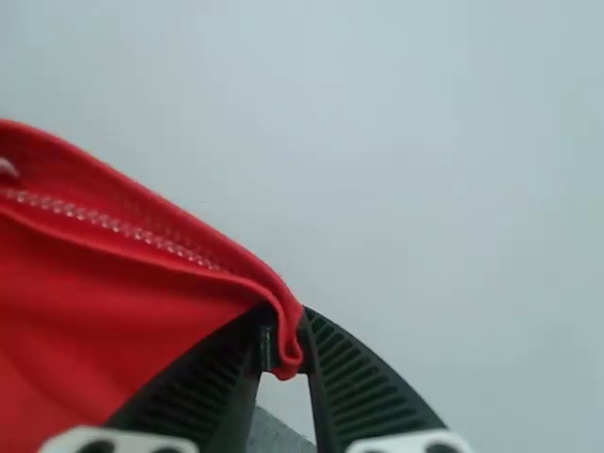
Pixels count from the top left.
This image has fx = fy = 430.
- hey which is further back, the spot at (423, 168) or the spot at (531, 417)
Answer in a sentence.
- Between the spot at (423, 168) and the spot at (531, 417), the more distant from the lens is the spot at (531, 417).
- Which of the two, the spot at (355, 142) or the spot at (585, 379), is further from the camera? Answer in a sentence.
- Of the spot at (355, 142) and the spot at (585, 379), the one with the larger depth is the spot at (585, 379).
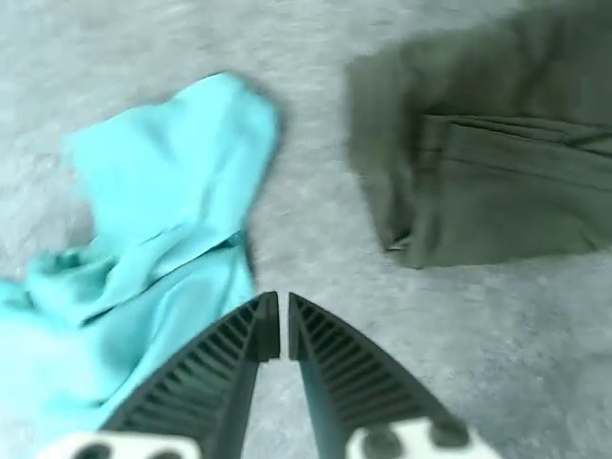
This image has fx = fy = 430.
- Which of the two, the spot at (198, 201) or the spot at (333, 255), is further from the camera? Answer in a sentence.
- Of the spot at (198, 201) and the spot at (333, 255), the one with the larger depth is the spot at (333, 255).
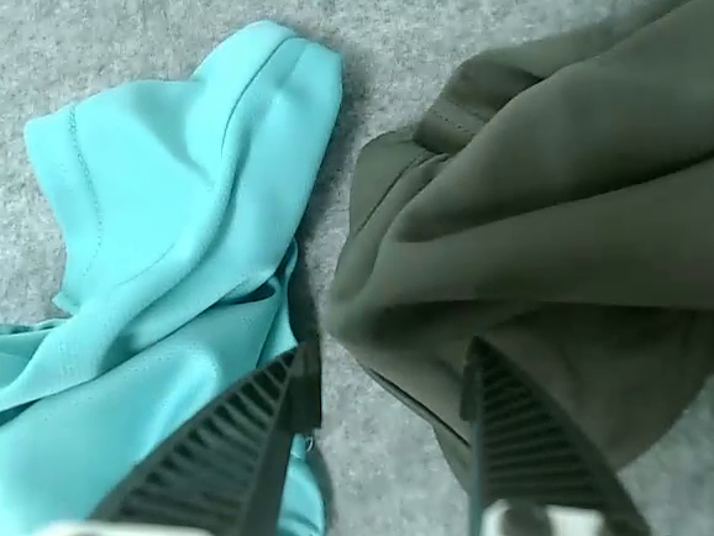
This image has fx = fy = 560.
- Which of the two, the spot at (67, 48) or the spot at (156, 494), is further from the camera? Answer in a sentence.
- Of the spot at (67, 48) and the spot at (156, 494), the one with the larger depth is the spot at (67, 48).
